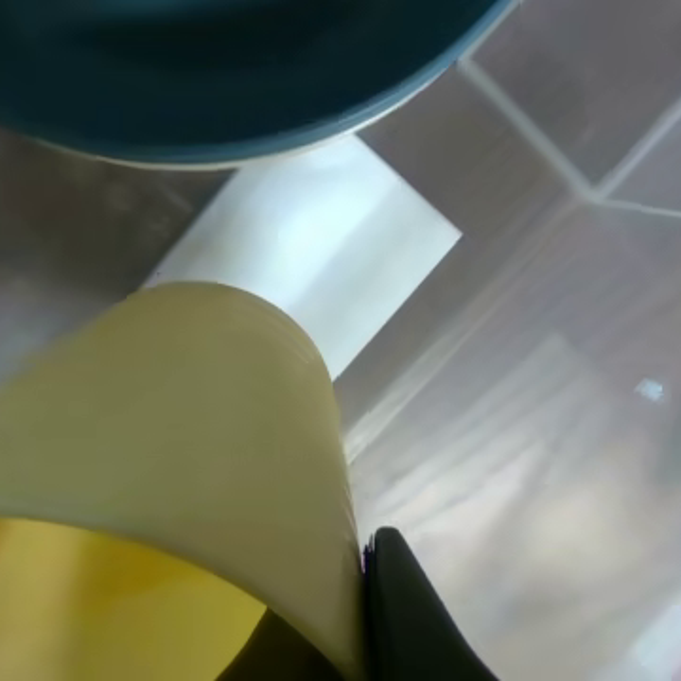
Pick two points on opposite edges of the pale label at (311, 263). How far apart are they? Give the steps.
True span ≈ 7.2 cm
Edge pixels: (223, 187), (381, 325)
Apparent span = √((381 - 223)² + (325 - 187)²) = 210 px
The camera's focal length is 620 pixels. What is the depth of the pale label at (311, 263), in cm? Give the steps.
Distance = focal length · true span / apparent span = 620 · 7.2 / 210 = 21.3 cm
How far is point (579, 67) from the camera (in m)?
0.21
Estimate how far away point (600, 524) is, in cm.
24.4
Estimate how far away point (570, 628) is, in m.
0.25
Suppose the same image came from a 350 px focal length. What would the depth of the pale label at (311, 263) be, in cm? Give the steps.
Distance = focal length · true span / apparent span = 350 · 7.2 / 210 = 12.0 cm
